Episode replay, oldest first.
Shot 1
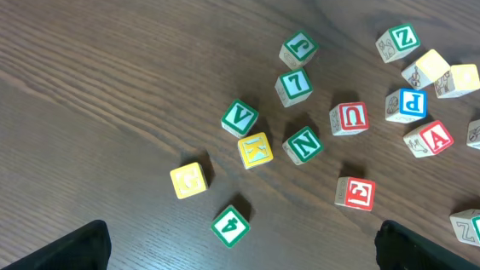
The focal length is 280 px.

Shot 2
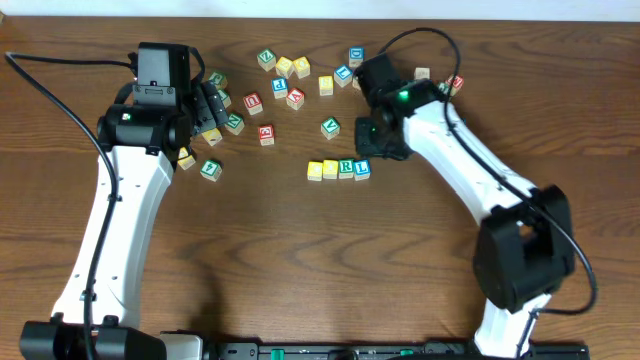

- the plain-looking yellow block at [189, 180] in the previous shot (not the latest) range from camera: 11 inches
